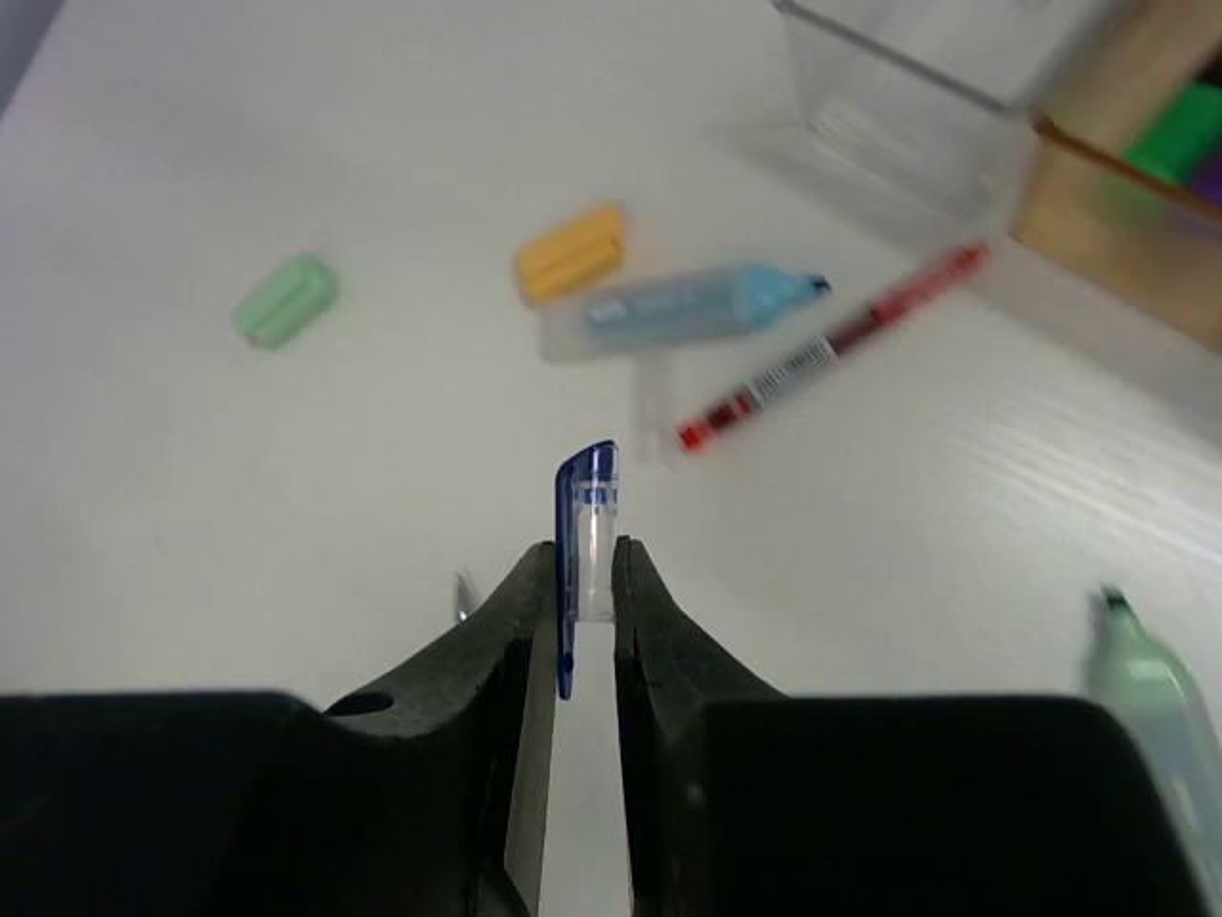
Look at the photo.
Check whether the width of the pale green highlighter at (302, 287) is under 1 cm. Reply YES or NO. NO
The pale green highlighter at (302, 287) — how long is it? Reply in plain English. Approximately 4.4 cm.
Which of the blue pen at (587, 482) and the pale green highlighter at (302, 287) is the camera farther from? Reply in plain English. Looks like the pale green highlighter.
